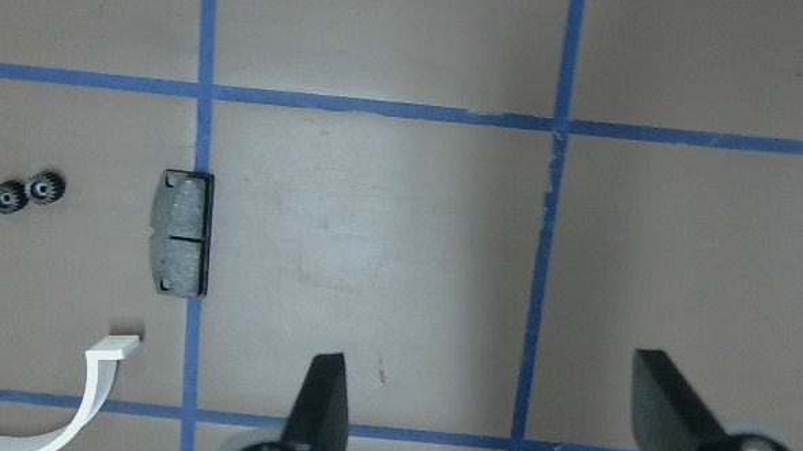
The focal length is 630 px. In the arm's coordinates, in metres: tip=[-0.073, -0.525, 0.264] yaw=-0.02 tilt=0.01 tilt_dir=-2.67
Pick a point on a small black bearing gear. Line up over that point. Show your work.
Small black bearing gear: pixel (46, 186)
Spot straight below the gripper: (462, 189)
Gap right in the image ≈ -0.283 m
Gap up in the image ≈ 0.009 m
Image right, in the arm's axes = (cos(yaw), sin(yaw)) = (cos(-0.02), sin(-0.02)) = (1.000, -0.020)
Image up, in the arm's axes = (-sin(yaw), cos(yaw)) = (0.020, 1.000)
Move = gap right * image right + gap up * image up = -0.283 * (1.000, -0.020) + 0.009 * (0.020, 1.000) = (-0.283, 0.015) m
New position = tip + move = (-0.073, -0.525) + (-0.283, 0.015) = (-0.356, -0.510) m
Distance to move = sqrt((-0.283)^2 + 0.015^2) = 0.283 m
Already lined up (within 0.02 m)? 0.283 >= 0.02, so no
